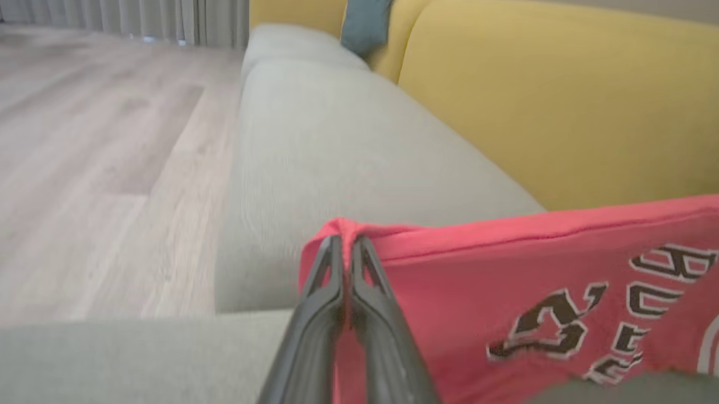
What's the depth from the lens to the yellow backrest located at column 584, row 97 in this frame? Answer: 60.1 centimetres
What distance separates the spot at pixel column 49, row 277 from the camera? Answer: 64.5 centimetres
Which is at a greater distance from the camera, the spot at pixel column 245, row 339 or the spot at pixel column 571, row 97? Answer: the spot at pixel column 571, row 97
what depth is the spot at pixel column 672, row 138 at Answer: 46.9 centimetres
